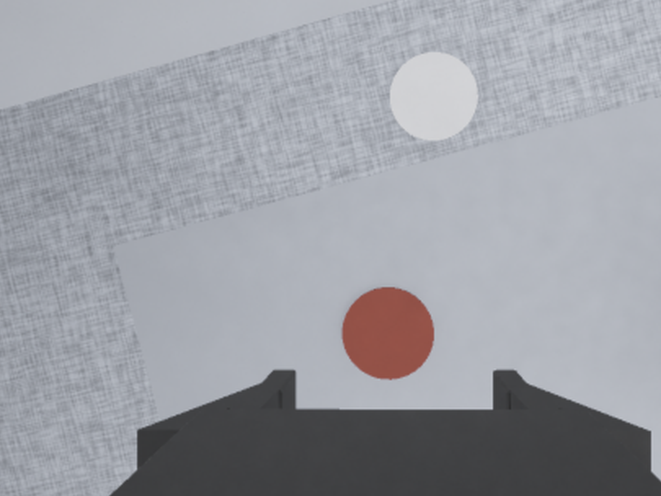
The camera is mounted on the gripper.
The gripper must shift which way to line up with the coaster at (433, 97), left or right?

Pretty sure it's right.

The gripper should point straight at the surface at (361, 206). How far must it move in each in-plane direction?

3.3 centimetres left and 7.6 centimetres up, then it's aligned.

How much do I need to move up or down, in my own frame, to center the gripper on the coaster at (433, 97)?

Just 18.2 centimetres up.

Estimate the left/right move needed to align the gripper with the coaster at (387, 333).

Roughly 0.7 centimetres left.

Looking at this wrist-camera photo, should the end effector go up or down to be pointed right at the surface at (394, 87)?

That's a move up.

